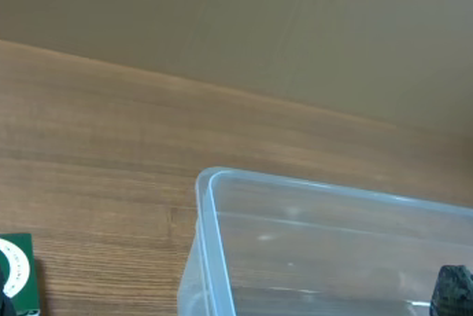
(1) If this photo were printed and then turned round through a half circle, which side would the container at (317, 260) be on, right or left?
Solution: left
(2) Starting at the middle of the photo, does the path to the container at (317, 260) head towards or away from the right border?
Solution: towards
